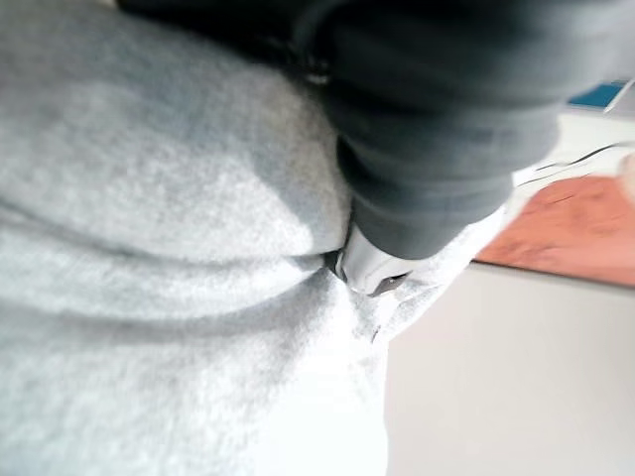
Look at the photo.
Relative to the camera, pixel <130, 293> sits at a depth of 8.5 centimeters.
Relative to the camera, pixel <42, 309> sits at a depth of 7.6 centimeters.
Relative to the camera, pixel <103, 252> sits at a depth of 7.9 centimeters.
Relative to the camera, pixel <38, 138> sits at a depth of 6.6 centimeters.
